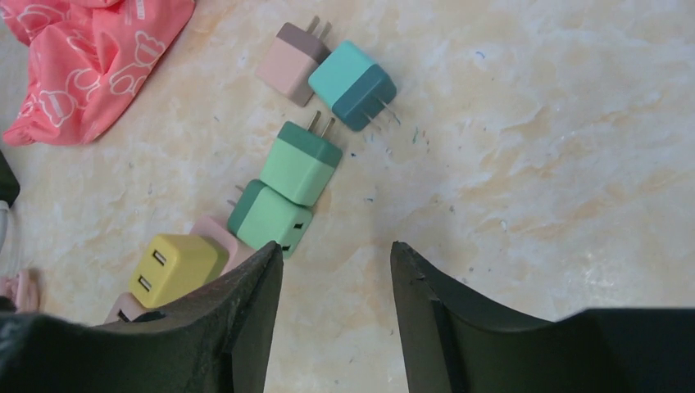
1. Suppose the frame gets spun around a half turn. Would the yellow plug at x=184, y=258 then be to the left or right of the teal plug at x=351, y=82?
a) right
b) left
a) right
2. Does a push to the right in the image carry the teal plug at x=351, y=82 toward or away from the yellow plug at x=184, y=258?
a) away from
b) toward
a) away from
